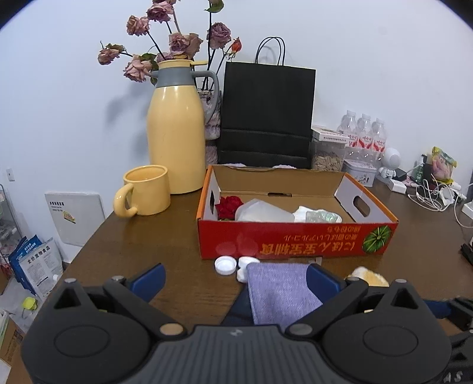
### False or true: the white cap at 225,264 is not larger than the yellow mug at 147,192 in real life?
true

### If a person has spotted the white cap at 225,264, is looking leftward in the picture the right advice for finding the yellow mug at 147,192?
yes

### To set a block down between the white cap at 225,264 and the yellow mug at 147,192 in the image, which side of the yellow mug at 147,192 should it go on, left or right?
right

